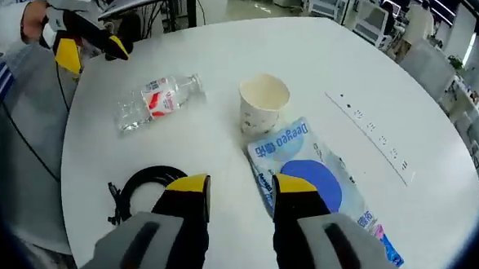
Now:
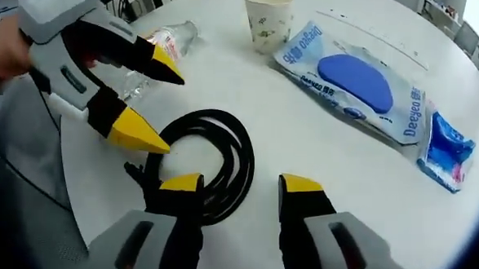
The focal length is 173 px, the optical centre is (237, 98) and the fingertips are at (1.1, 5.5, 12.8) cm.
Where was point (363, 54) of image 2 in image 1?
[336, 165]
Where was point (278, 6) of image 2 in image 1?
[263, 110]
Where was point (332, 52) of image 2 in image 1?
[306, 156]
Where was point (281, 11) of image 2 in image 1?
[265, 114]
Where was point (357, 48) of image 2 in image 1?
[333, 157]
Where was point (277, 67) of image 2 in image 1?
[247, 155]
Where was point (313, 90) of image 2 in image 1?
[263, 190]
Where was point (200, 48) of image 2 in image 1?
[198, 103]
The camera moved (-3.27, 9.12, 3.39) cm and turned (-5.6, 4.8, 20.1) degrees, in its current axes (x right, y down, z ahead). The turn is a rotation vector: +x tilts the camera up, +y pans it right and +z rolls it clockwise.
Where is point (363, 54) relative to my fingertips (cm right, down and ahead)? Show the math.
Match in image 1: (336, 165)
Lens distortion: too large to triangulate
Estimated depth ≈ 19.7 cm
Right of the camera ≈ 18.4 cm
Down from the camera ≈ -6.4 cm
Offset = (right, down, depth) - fingertips = (18.4, -6.4, 19.7) - (1.1, 5.5, 12.8) = (17.3, -11.9, 6.9) cm
Would closing now pinch that exact spot? no
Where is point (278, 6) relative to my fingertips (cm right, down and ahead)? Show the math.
Match in image 1: (263, 110)
Lens distortion: too large to triangulate
Estimated depth ≈ 17.2 cm
Right of the camera ≈ 4.7 cm
Down from the camera ≈ -10.3 cm
Offset = (right, down, depth) - fingertips = (4.7, -10.3, 17.2) - (1.1, 5.5, 12.8) = (3.6, -15.8, 4.4) cm
Would closing now pinch that exact spot? no
